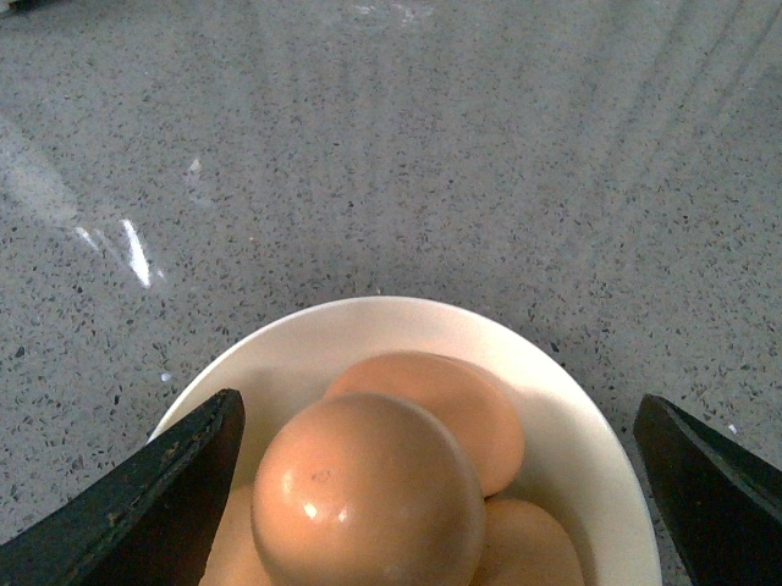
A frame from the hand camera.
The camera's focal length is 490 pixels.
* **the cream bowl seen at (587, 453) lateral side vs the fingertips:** right
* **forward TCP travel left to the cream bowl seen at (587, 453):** 0.8 centimetres
